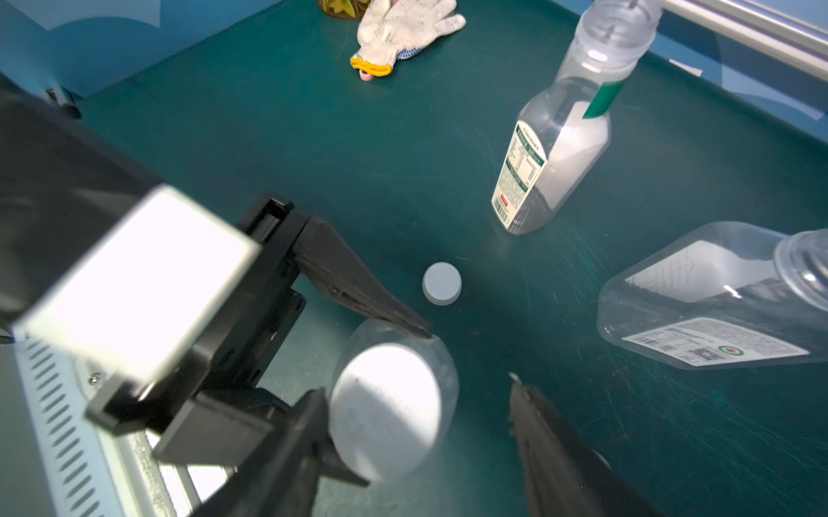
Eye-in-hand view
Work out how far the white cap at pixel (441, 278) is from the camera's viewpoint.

0.30 m

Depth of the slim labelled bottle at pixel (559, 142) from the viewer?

0.22 m

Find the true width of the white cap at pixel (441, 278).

0.04 m

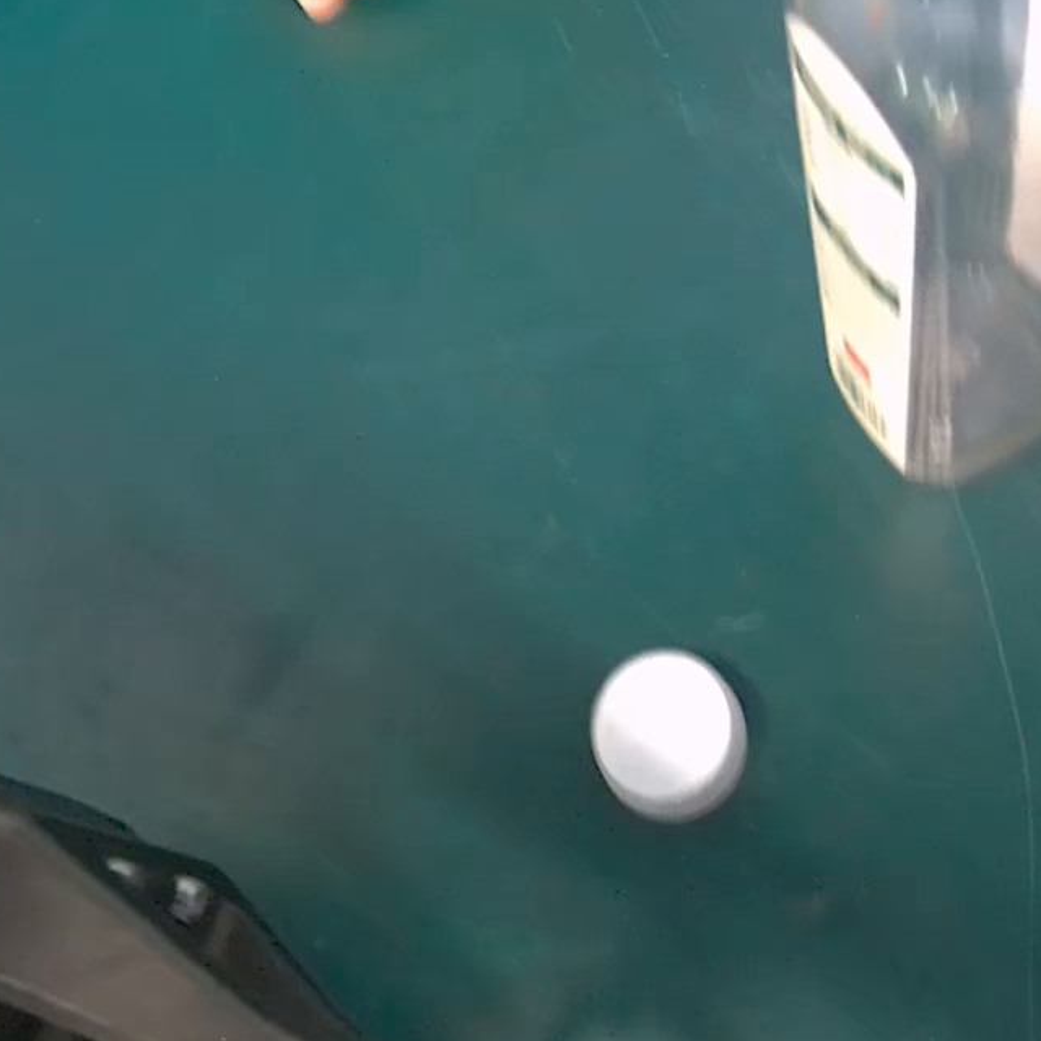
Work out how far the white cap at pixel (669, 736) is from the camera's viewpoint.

0.29 m

